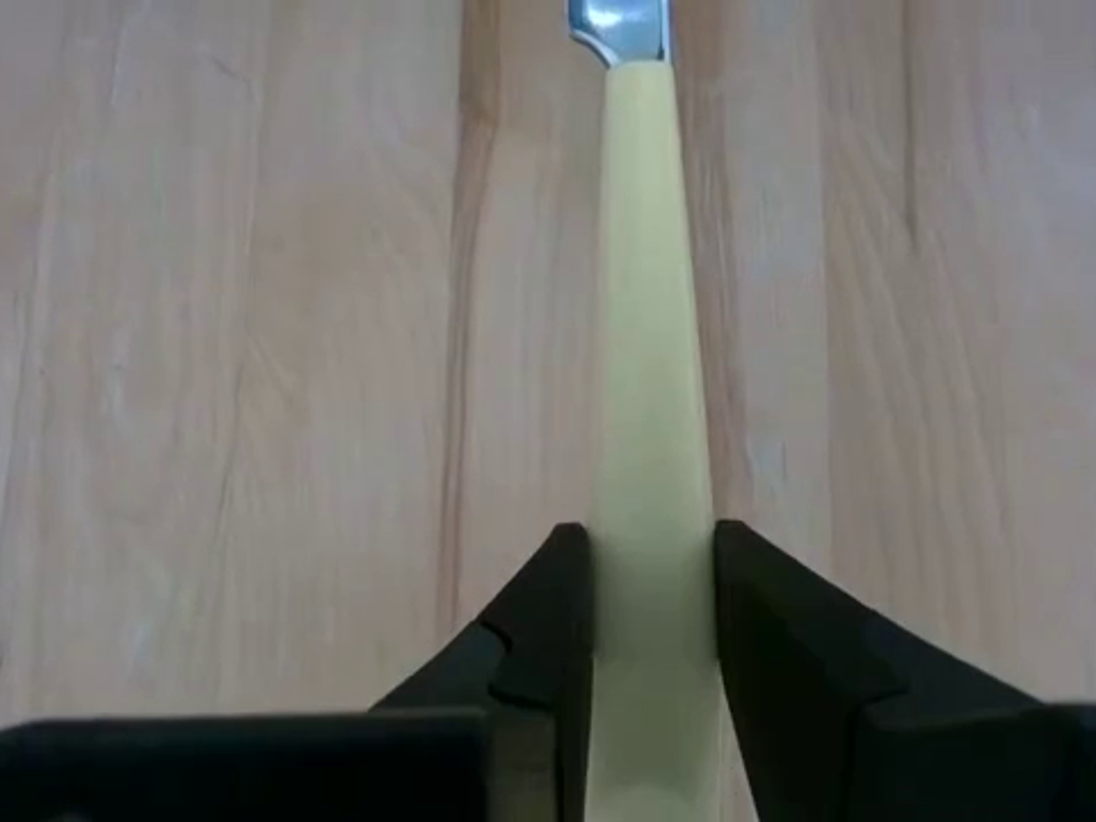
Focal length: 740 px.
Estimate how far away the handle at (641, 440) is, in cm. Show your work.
Real size ≈ 1.5 cm
Edge pixels: (599, 440), (706, 440)
Apparent size = 706 - 599 = 107 px
Distance = focal length * real size / apparent size = 740 * 1.5 / 107 = 10.4 cm
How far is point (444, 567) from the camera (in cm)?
16.5
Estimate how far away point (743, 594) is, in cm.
8.4
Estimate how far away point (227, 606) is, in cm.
15.9
